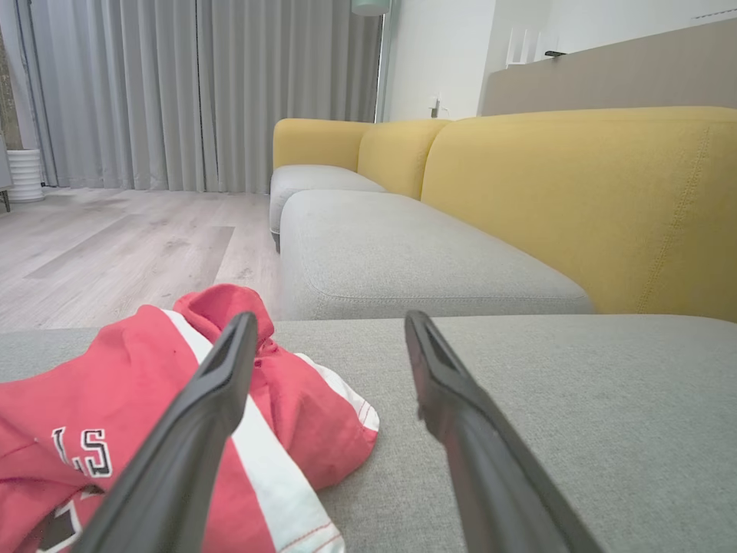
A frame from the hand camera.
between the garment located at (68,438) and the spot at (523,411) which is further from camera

The spot at (523,411)

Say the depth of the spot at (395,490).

8.5 in

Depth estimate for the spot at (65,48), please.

106.4 in

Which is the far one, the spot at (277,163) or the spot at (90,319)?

The spot at (277,163)

